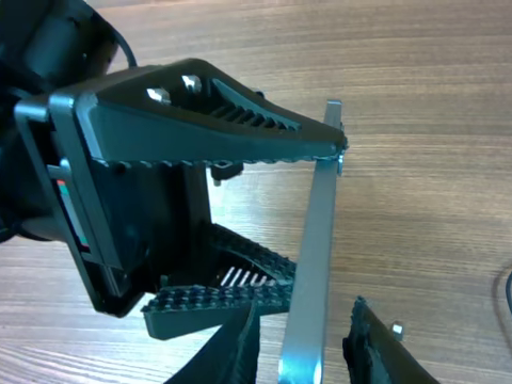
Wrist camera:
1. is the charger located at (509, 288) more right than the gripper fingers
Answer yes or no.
Yes.
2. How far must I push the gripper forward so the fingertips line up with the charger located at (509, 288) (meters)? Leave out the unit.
0.190
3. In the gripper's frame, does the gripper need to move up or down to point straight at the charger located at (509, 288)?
down
